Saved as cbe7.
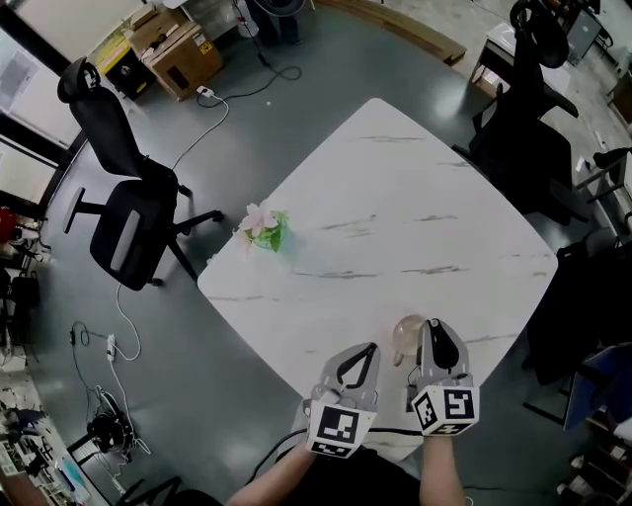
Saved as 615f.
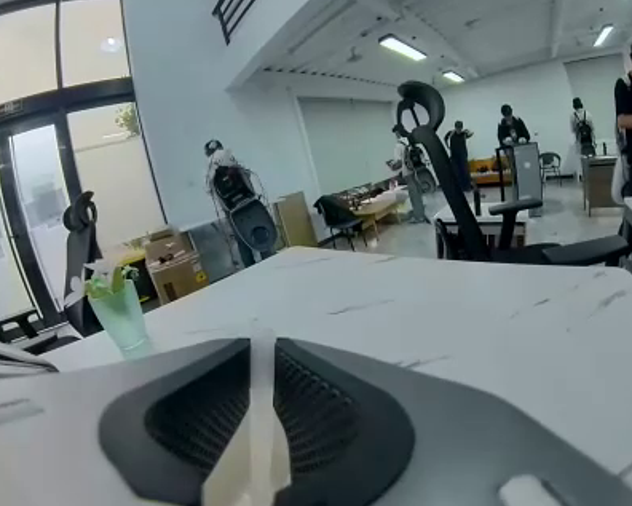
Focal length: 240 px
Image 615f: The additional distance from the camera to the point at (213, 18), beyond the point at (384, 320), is 1.92 meters.
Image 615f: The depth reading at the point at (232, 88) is 2.63 meters.
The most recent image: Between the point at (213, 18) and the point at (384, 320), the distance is 4.13 meters.
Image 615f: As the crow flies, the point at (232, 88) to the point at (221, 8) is 1.27 meters.
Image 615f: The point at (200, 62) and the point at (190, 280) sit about 2.77 meters from each other.
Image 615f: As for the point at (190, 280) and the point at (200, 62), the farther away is the point at (200, 62).
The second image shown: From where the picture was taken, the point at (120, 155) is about 2.12 meters away.
